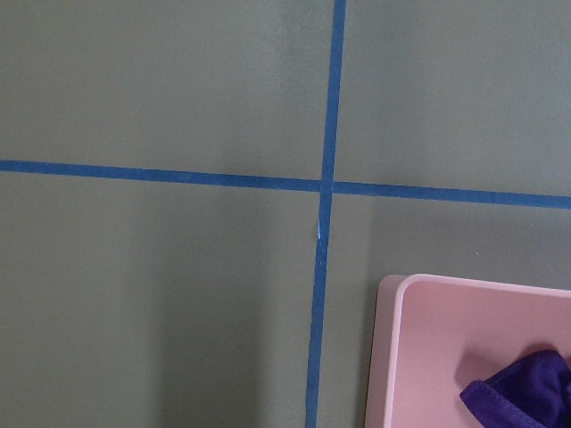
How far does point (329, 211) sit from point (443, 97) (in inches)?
5.37

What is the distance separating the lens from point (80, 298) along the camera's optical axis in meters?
0.352

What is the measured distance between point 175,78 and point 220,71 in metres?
0.040

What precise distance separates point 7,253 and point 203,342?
0.188 metres

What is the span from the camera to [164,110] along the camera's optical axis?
1.171 feet

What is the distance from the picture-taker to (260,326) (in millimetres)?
345

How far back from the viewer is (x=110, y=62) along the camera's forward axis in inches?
14.20

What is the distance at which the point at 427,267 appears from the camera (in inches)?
13.47

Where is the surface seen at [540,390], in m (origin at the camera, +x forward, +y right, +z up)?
(0.309, 0.191, -0.135)

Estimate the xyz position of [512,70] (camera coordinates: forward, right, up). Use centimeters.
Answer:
(34.7, 19.1, 12.0)

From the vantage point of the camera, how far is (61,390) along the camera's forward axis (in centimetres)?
34.8

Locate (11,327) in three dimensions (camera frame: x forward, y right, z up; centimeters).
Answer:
(35.3, -23.7, -9.9)

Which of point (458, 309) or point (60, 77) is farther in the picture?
point (60, 77)

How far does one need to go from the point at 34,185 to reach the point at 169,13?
7.51 inches

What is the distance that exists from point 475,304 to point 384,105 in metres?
0.181

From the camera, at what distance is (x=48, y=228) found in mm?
356

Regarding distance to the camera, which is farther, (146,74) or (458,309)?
(146,74)

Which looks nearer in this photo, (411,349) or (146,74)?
(411,349)

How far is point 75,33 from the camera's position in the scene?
36.3 centimetres

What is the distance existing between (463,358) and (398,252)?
10.0 centimetres

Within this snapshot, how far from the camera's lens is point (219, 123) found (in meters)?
0.355
